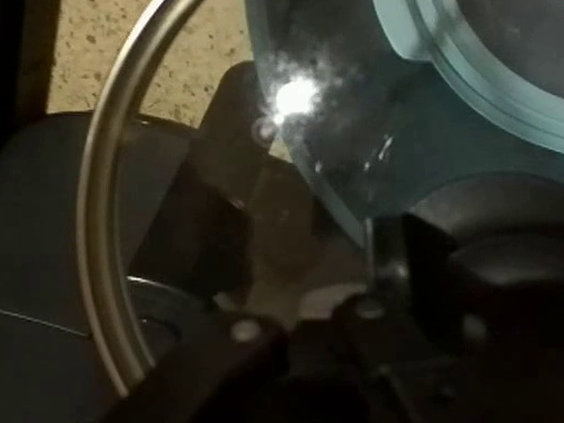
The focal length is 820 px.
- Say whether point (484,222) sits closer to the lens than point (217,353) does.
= no
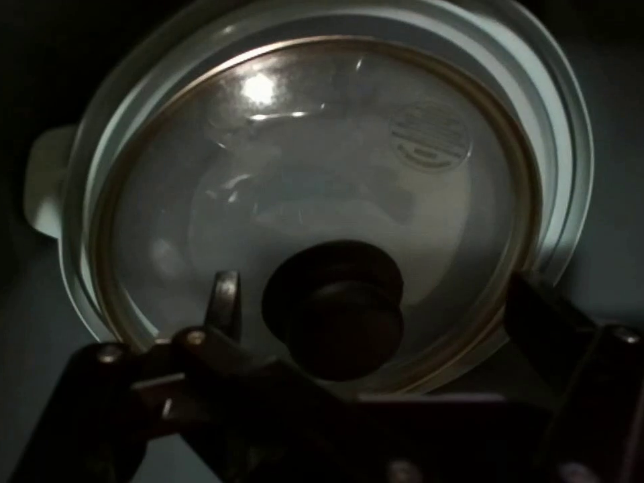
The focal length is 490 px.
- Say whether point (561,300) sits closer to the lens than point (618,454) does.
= no
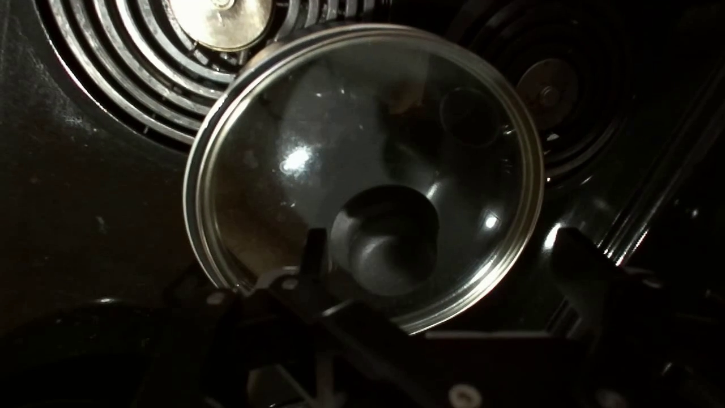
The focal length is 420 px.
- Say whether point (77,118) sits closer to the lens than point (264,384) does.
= yes
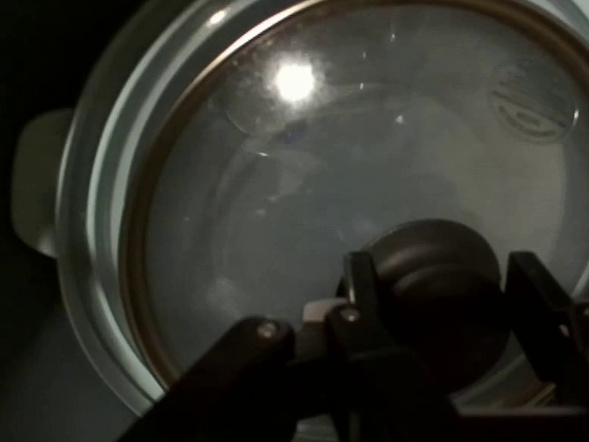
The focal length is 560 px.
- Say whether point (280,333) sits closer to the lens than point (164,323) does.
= yes
